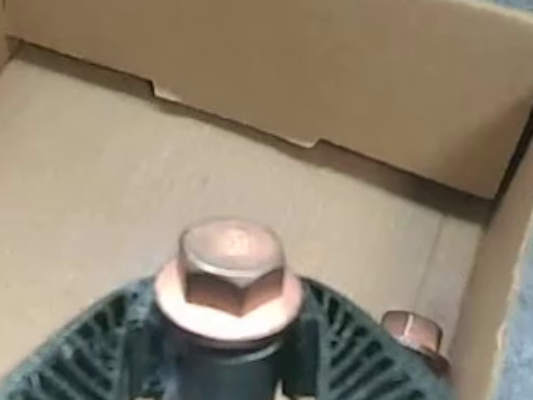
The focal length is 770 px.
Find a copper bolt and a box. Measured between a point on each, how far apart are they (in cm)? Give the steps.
Copper bolt: pixel (413, 330), depth ≈ 17.4 cm
Box: pixel (95, 72), depth ≈ 23.2 cm
Gap across the image ≈ 10.6 cm
Depth gap = 23.2 - 17.4 = 5.8 cm
Distance = √(gap across the image² + depth gap²) = √(10.6² + 5.8²) = 12.1 cm
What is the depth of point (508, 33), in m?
0.174
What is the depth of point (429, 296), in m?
0.196
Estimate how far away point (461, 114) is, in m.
0.189
